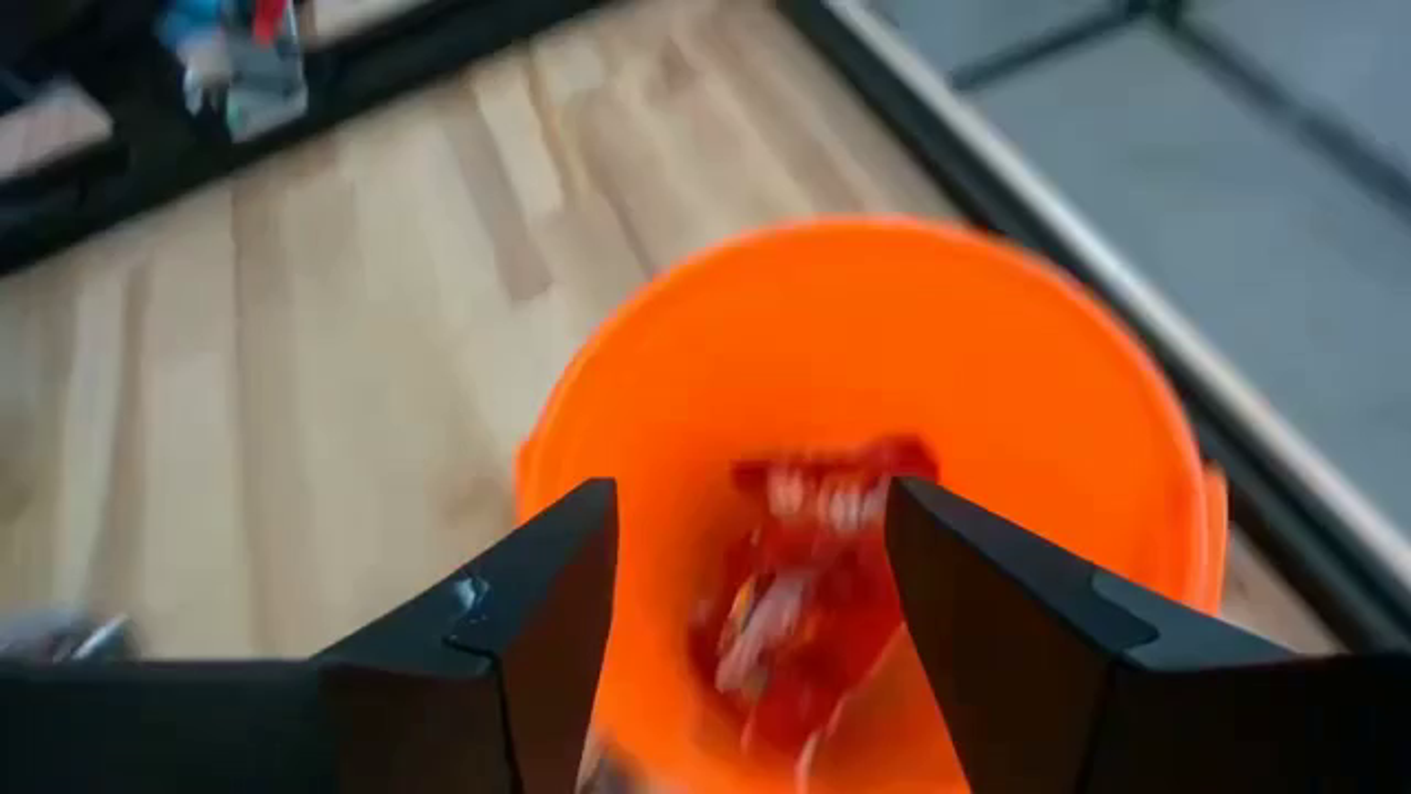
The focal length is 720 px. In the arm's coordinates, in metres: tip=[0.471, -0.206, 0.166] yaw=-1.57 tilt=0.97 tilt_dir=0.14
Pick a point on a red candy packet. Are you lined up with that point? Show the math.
Red candy packet: pixel (796, 625)
Where the gripper would land if lowered straight down: (830, 705)
Gap right in the picture ≈ -0.008 m
Gap up in the picture ≈ 0.023 m
Picture right, in the arm's axes = (cos(yaw), sin(yaw)) = (cos(-1.57), sin(-1.57)) = (0.001, -1.000)
Picture up, in the arm's axes = (-sin(yaw), cos(yaw)) = (1.000, 0.001)
Move = gap right · picture right + gap up · picture up = -0.008 · (0.001, -1.000) + 0.023 · (1.000, 0.001) = (0.023, 0.008) m
Goal = tip + move = (0.471, -0.206) + (0.023, 0.008) = (0.494, -0.198) m
Length of the move = √(0.023² + 0.008²) = 0.024 m
Lined up (within 0.02 m)? 0.024 ≥ 0.02, so no
